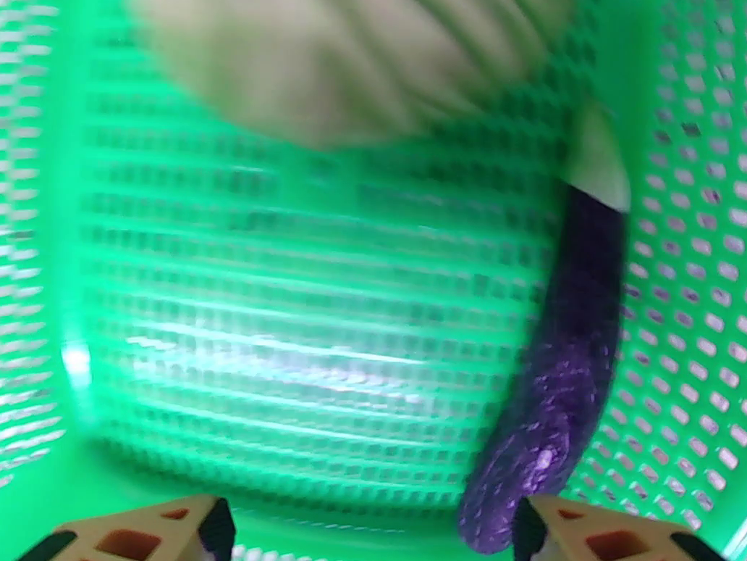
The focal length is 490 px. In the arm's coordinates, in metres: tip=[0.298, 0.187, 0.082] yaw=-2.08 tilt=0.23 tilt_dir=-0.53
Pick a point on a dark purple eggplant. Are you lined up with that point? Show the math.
Dark purple eggplant: pixel (574, 339)
Where the gripper would land: (382, 333)
Error right in the picture ≈ 0.058 m
Error up in the picture ≈ 0.007 m
Picture right, in the arm's axes = (cos(yaw), sin(yaw)) = (cos(-2.08), sin(-2.08)) = (-0.487, -0.873)
Picture up, in the arm's axes = (-sin(yaw), cos(yaw)) = (0.873, -0.487)
Move = error right · picture right + error up · picture up = 0.058 · (-0.487, -0.873) + 0.007 · (0.873, -0.487) = (-0.022, -0.054) m
Target = tip + move = (0.298, 0.187) + (-0.022, -0.054) = (0.276, 0.133) m
Distance to move = √((-0.022)² + (-0.054)²) = 0.058 m
Lined up (within 0.02 m)? 0.058 ≥ 0.02, so no
